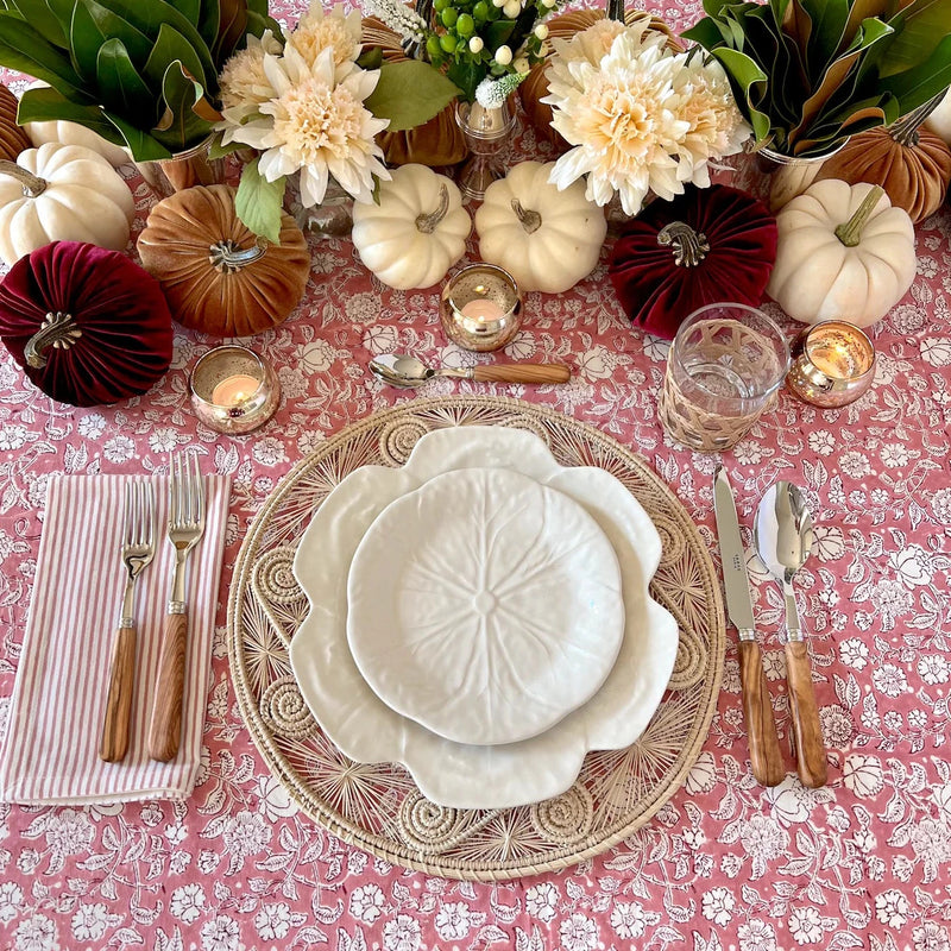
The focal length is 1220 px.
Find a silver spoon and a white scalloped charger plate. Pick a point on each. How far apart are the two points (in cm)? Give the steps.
Silver spoon: pixel (783, 565), depth ≈ 94.0 cm
White scalloped charger plate: pixel (415, 741), depth ≈ 85.2 cm
Gap across the image ≈ 30.2 cm
Depth gap = 94.0 - 85.2 = 8.8 cm
Total distance = sqrt(gap across the image^2 + depth gap^2) = sqrt(30.2^2 + 8.8^2) = 31.5 cm
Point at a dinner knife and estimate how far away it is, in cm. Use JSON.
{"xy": [747, 640], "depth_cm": 90.8}
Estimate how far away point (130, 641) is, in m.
0.89
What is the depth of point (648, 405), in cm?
101.3
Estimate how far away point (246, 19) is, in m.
0.95
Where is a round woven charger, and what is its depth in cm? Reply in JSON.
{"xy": [389, 786], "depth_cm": 86.0}
